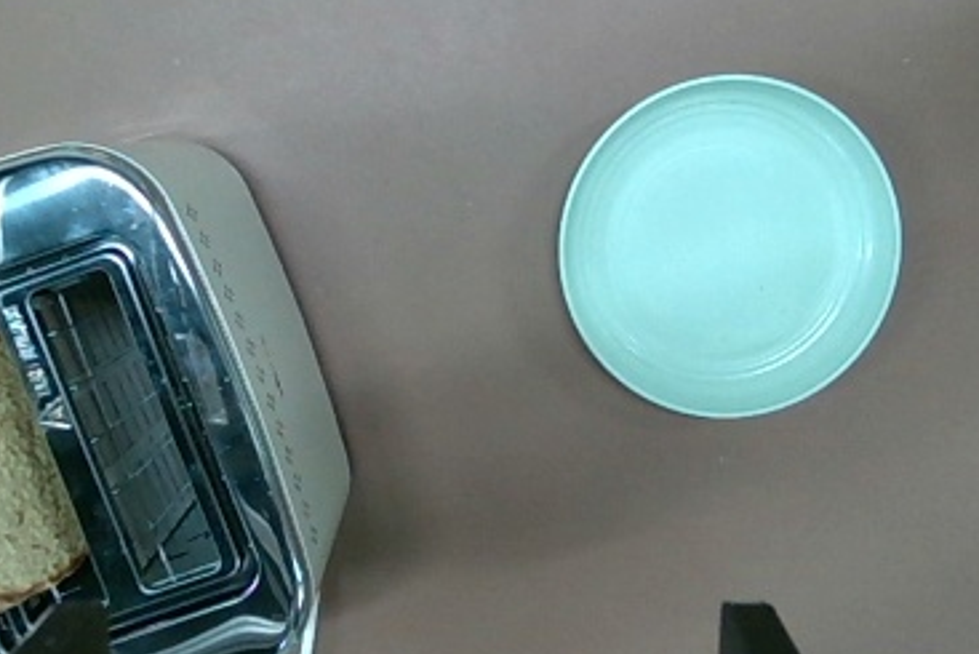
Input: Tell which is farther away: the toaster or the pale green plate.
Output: the pale green plate
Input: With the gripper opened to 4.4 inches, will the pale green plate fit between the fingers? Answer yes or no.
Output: no
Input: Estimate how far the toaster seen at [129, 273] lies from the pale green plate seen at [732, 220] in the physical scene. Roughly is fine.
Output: 14 inches
